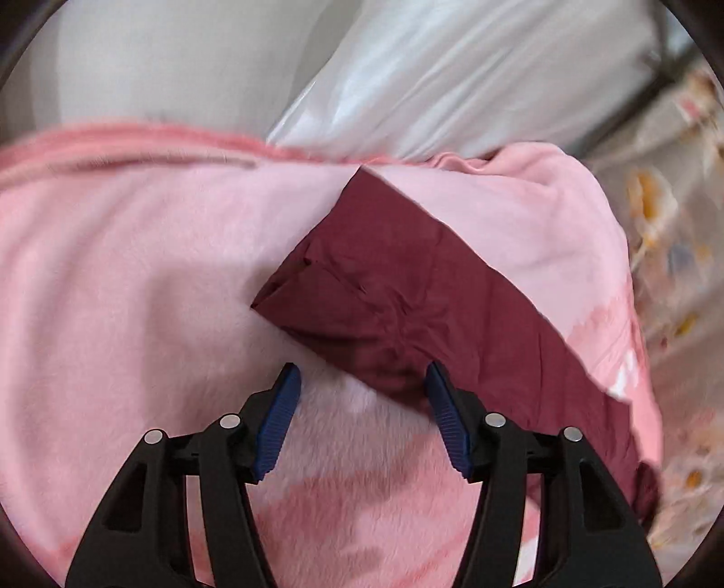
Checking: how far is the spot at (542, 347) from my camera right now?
around 17.7 cm

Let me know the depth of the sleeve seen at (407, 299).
around 13.6 cm

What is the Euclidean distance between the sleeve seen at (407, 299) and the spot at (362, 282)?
around 2.5 cm

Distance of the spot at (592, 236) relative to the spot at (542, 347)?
around 23.5 cm

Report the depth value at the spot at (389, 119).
around 20.1 cm

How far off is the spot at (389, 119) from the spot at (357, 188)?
around 9.9 cm

